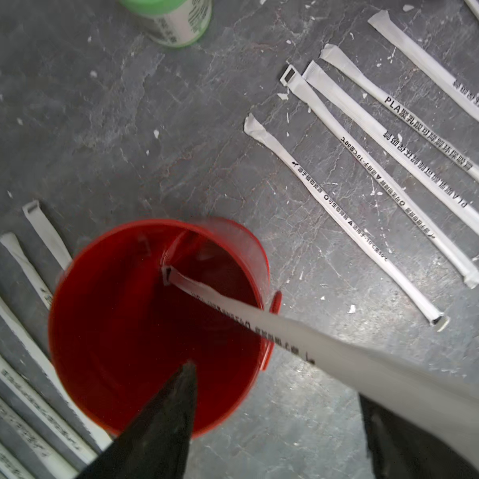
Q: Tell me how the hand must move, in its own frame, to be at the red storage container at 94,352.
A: 9.2cm left, 2.5cm down, 3.2cm forward
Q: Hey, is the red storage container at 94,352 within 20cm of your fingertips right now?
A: Yes
